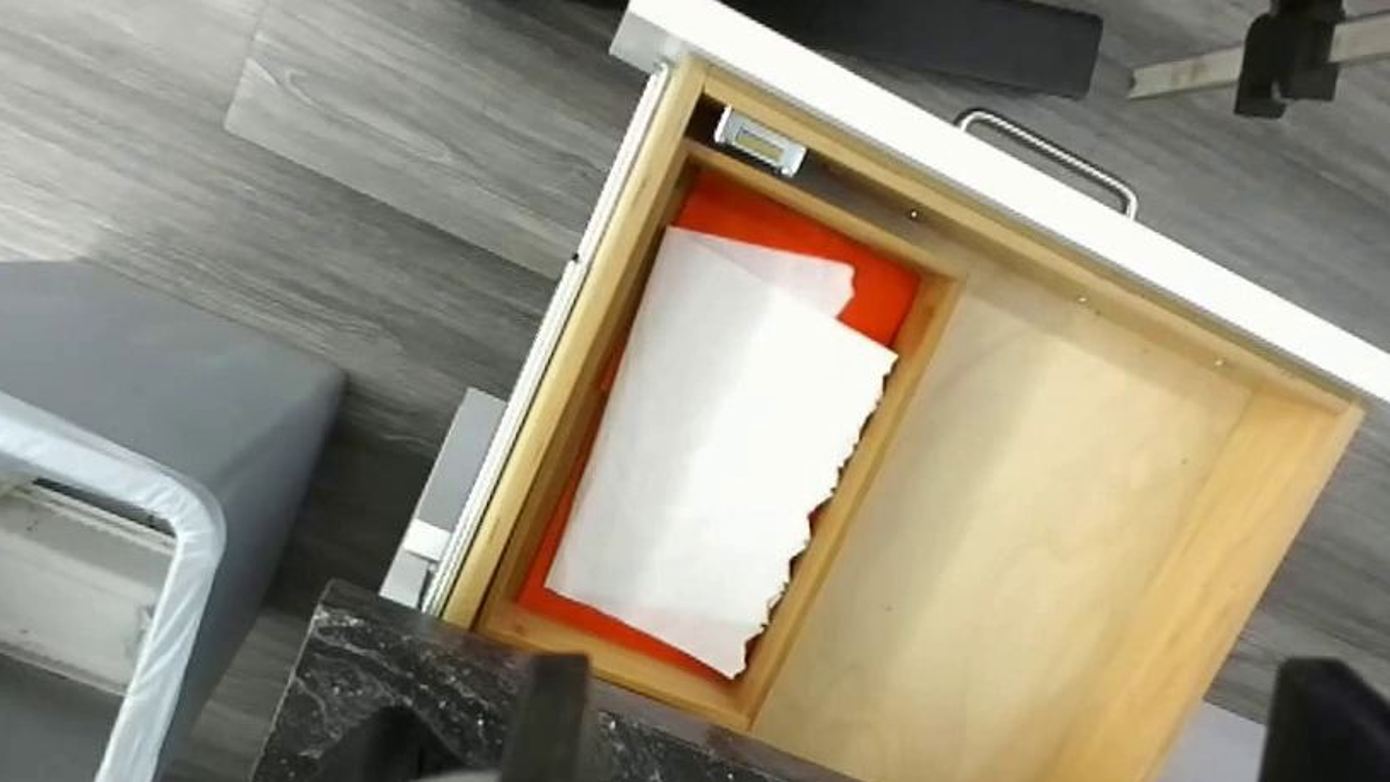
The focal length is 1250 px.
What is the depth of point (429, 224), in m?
1.29
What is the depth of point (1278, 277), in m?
1.43
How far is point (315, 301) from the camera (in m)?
1.30
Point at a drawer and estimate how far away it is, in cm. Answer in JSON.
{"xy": [1122, 405], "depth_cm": 69.4}
